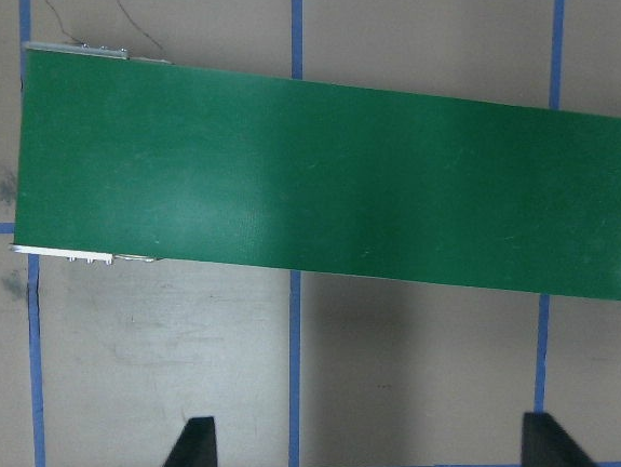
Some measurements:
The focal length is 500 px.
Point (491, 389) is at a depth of 0.485 meters.
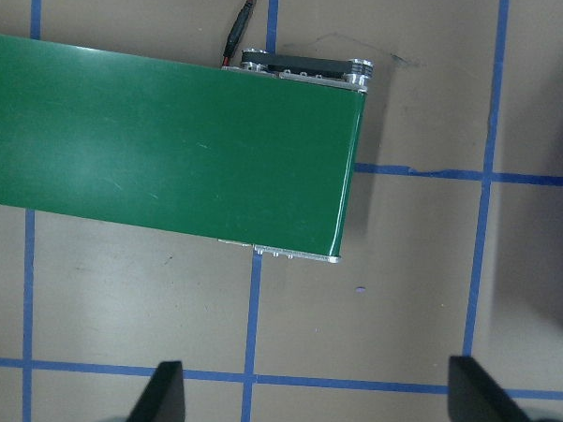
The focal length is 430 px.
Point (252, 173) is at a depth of 0.396 meters.
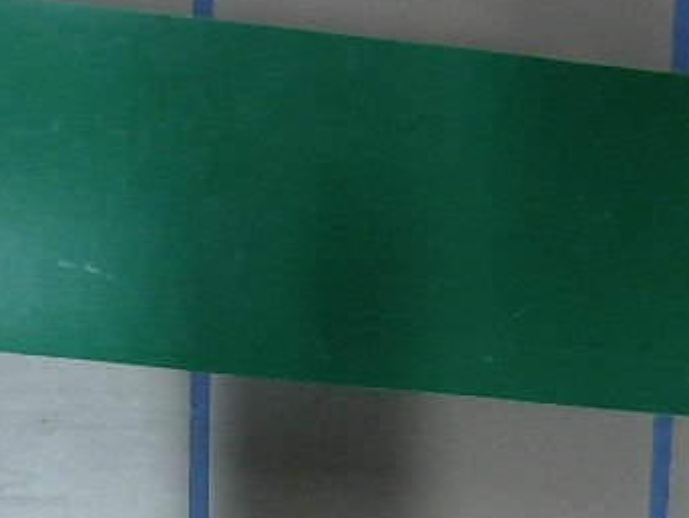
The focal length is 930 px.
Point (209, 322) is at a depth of 0.396 meters.
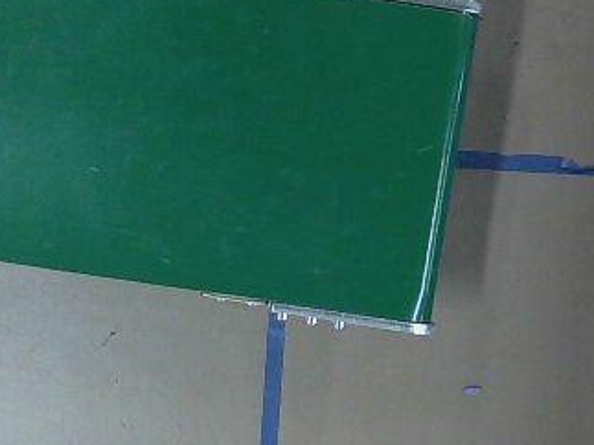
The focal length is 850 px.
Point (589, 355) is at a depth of 0.491 meters.
